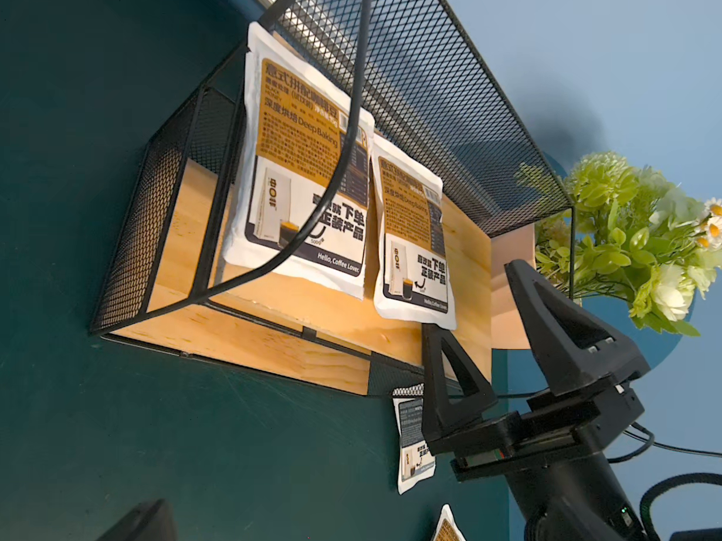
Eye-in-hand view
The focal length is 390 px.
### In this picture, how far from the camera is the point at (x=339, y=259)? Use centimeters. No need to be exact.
22

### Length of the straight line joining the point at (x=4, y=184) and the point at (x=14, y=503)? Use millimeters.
186

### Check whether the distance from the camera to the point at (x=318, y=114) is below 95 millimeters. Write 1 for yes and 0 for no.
0

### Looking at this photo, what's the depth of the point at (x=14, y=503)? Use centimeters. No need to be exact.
23

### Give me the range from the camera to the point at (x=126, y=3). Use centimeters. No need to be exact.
33

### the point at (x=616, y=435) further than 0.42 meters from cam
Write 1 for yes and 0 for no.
0

